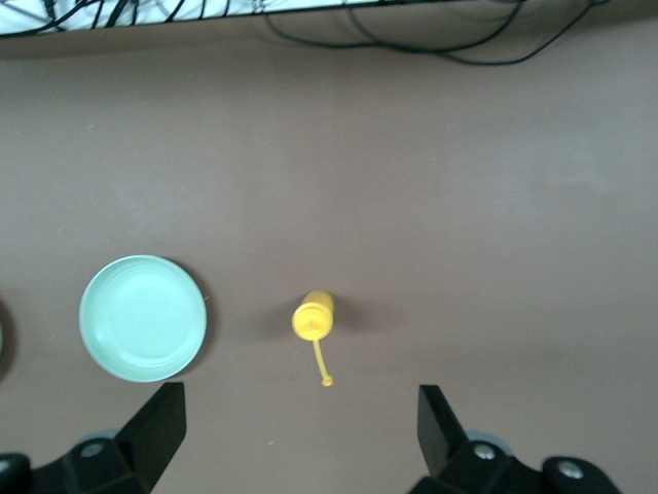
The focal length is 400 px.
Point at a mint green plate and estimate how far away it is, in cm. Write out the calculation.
Location: (142, 308)
Opposite edges: (79, 318), (206, 318)
Size in pixels = 206 − 79 = 127 px
Actual size ≈ 19.9 cm
Depth = focal length × actual size / size in pixels = 400 × 19.9 / 127 = 62.7 cm
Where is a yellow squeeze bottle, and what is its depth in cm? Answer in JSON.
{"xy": [314, 316], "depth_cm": 47.9}
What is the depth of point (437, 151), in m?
0.62
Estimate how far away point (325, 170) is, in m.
0.62
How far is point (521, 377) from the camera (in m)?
0.62
